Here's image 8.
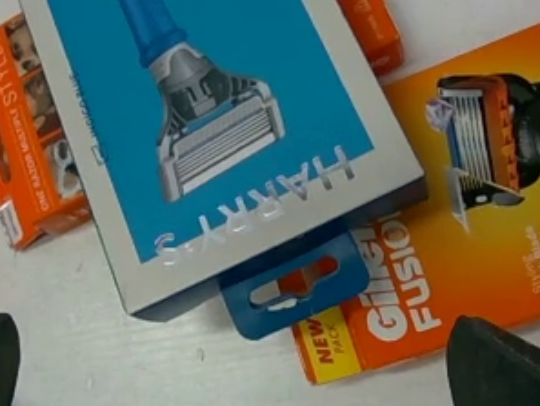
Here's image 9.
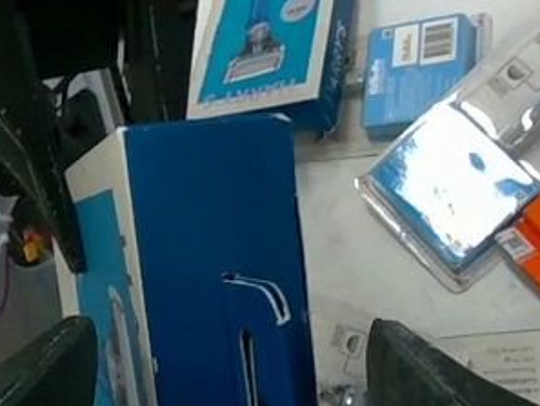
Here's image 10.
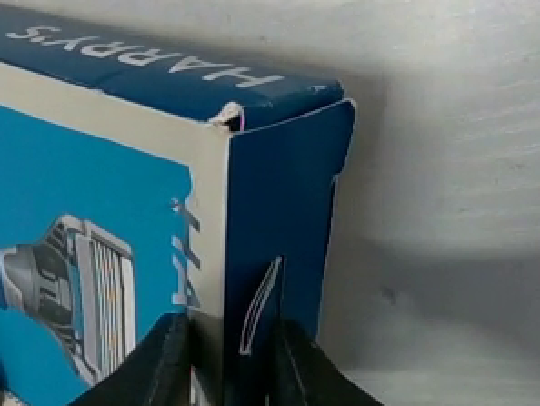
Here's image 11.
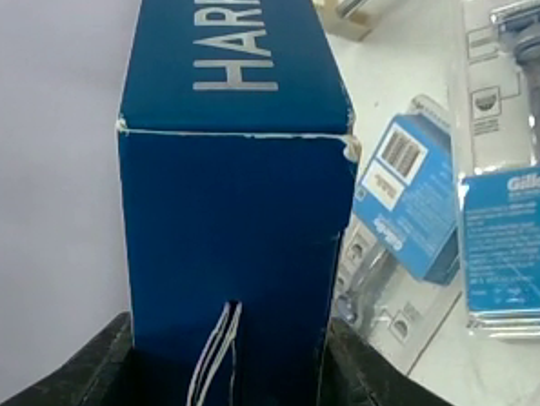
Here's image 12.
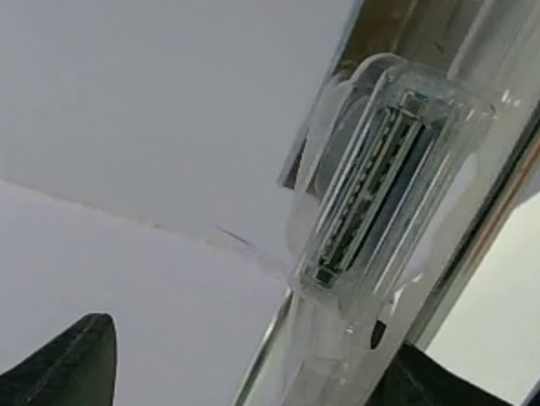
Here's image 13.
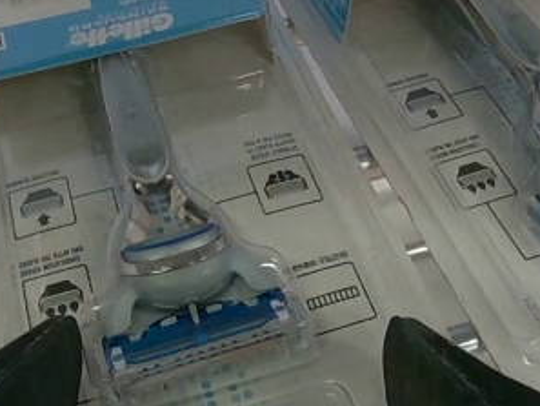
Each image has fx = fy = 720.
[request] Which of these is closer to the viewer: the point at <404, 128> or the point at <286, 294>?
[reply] The point at <286, 294>
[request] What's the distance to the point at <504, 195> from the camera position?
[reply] 7.3 inches
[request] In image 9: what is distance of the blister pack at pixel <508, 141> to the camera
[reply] 17.9 inches
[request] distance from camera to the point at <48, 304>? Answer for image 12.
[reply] 25.0 inches
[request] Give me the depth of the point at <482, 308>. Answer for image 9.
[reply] 17.4 inches
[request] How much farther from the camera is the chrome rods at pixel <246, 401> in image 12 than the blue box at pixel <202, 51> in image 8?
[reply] 2.7 inches
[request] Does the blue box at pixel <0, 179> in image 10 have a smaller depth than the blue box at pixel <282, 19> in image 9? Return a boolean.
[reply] True
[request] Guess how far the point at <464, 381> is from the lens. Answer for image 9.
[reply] 4.0 inches
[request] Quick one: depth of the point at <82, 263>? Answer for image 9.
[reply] 8.9 inches
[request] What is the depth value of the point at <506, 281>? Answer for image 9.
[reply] 17.4 inches
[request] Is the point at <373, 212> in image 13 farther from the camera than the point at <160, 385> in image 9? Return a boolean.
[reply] True
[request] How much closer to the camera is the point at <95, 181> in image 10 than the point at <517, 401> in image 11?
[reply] 9.3 inches
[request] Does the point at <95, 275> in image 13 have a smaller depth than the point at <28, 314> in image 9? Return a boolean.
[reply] True
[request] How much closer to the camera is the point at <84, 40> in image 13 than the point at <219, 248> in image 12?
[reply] 20.6 inches
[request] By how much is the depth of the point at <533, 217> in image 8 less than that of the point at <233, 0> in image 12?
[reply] 7.1 inches
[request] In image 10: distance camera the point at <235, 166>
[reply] 4.8 inches
